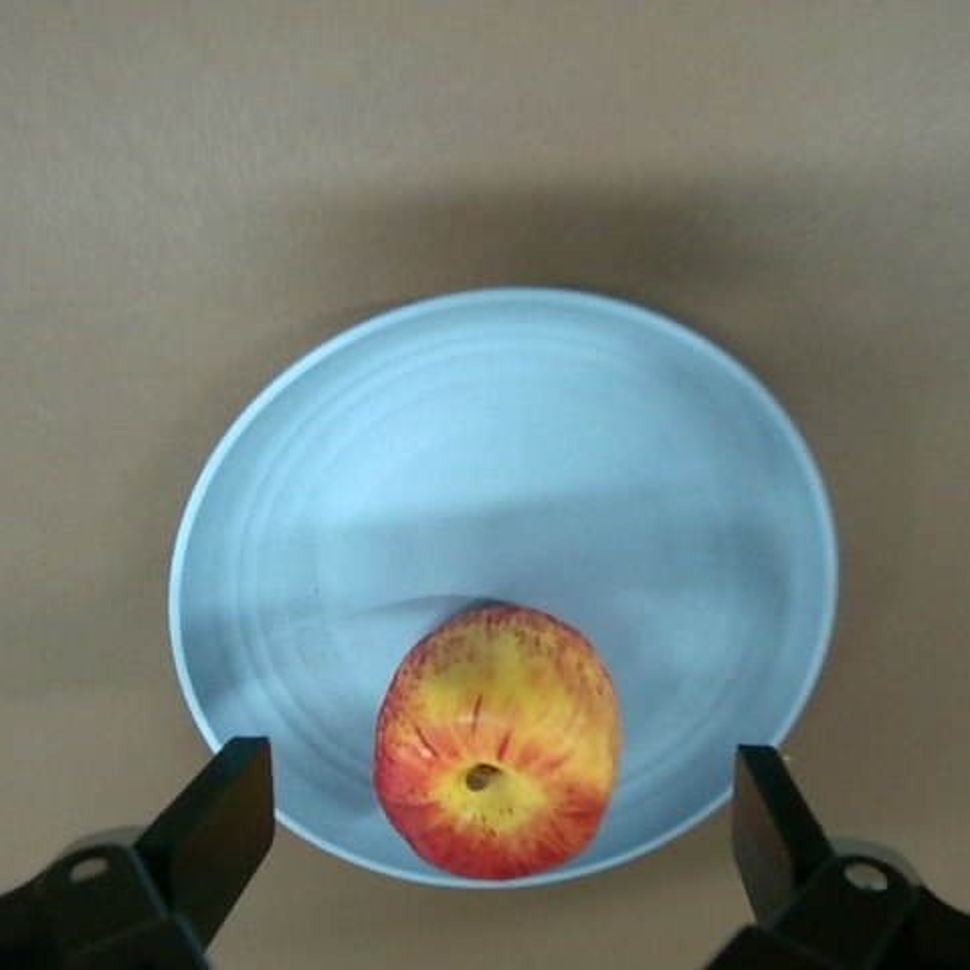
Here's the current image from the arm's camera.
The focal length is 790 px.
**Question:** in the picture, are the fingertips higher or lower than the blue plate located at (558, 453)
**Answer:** lower

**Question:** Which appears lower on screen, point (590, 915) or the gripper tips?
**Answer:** point (590, 915)

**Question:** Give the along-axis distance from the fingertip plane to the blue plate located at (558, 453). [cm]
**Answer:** 8.4

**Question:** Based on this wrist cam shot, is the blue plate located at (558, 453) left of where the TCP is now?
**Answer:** no

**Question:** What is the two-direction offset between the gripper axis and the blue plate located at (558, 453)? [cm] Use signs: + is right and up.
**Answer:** 1.2, 6.7

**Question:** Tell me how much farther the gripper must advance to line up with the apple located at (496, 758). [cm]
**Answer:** 4.1

